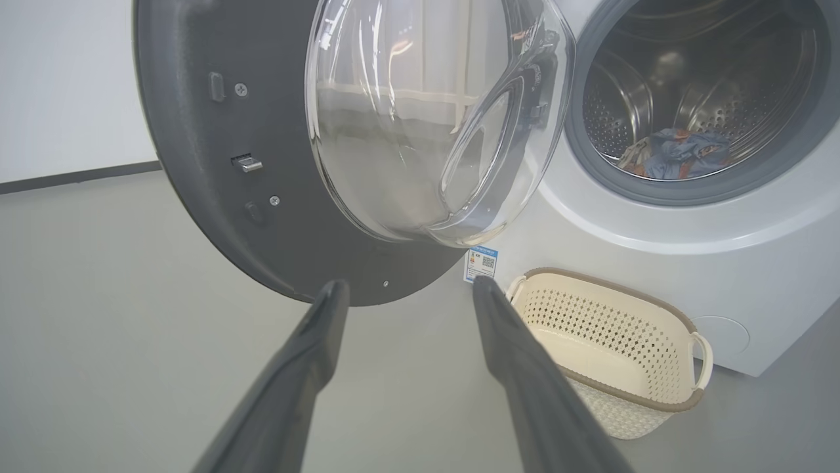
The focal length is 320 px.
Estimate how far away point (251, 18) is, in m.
0.180
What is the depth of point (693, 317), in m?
0.526
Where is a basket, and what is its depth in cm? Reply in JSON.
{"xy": [617, 337], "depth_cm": 58.9}
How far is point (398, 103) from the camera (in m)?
0.242
